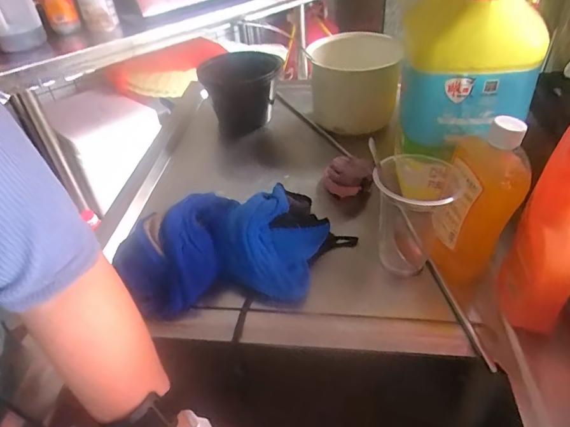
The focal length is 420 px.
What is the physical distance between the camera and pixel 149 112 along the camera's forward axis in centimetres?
155.6

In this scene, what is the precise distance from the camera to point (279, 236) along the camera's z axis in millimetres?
465

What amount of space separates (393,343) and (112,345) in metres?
0.256

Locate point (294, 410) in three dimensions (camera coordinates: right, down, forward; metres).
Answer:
(0.013, 0.266, 0.565)

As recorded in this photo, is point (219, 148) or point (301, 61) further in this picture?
point (301, 61)

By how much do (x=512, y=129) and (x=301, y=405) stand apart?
0.423 metres

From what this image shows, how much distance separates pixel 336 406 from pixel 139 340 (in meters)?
0.317

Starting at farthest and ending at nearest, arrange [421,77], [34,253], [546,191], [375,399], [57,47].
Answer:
[57,47], [375,399], [421,77], [546,191], [34,253]

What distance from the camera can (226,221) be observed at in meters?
0.478

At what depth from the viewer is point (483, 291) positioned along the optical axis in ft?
1.487

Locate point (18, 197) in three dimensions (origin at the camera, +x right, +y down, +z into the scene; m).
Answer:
(-0.168, -0.010, 0.264)

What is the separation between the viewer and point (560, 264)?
1.167ft

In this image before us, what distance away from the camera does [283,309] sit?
440mm

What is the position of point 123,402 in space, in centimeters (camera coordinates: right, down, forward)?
(-12.9, 15.1, 33.4)

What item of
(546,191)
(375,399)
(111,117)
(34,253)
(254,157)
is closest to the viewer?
(34,253)

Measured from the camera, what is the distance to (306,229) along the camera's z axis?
1.585 feet

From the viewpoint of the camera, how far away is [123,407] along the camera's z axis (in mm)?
335

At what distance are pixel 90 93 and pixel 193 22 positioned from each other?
0.551 m

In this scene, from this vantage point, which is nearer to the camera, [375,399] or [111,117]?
[375,399]

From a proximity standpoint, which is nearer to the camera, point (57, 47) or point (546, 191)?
point (546, 191)

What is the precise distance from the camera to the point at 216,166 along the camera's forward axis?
835mm

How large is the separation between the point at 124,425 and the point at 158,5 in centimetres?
126.2

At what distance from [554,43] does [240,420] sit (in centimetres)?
73.0
